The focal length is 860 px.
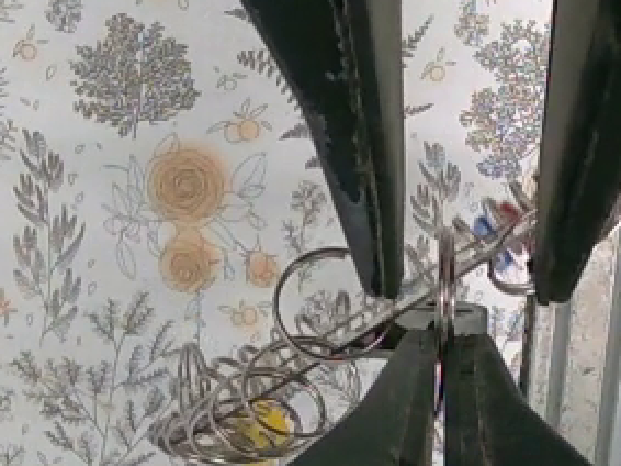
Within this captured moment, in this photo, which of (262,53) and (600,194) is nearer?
(600,194)

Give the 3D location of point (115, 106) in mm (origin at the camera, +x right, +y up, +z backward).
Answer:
(-96, 63, -452)

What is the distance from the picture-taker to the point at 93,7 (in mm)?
445

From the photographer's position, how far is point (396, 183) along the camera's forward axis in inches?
4.65

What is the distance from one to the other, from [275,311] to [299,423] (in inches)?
2.60

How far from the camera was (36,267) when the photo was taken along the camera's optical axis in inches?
18.50

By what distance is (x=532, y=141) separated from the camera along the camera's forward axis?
1.415 ft

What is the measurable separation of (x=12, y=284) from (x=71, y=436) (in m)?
0.087

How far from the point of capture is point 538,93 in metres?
0.427

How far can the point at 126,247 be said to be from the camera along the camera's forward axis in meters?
0.463

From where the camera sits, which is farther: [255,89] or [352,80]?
[255,89]

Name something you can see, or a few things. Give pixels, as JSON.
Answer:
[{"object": "yellow key", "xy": [262, 425]}, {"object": "keyring", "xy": [446, 280]}]

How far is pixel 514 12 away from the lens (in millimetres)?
422

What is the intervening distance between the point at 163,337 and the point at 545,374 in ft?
0.672

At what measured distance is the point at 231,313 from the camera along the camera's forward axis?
0.463m

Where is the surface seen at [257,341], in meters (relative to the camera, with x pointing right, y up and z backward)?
(-0.026, -0.058, -0.464)

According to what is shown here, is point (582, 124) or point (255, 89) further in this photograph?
point (255, 89)

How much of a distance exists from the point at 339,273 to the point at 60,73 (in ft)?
0.562
